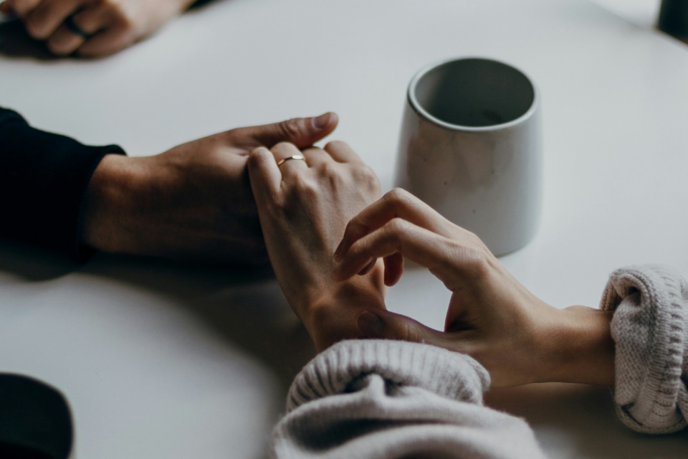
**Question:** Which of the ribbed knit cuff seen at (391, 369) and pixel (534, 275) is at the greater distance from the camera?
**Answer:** pixel (534, 275)

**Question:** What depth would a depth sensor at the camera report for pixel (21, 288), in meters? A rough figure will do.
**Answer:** 0.50

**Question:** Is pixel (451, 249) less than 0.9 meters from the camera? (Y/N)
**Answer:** Y

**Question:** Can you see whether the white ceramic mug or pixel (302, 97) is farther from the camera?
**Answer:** pixel (302, 97)

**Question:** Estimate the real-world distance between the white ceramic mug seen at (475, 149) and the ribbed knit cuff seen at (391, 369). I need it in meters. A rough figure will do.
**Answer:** 0.15

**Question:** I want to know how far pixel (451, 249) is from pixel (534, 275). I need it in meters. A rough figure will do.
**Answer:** 0.10

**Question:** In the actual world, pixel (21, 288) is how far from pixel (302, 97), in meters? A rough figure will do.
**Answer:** 0.26

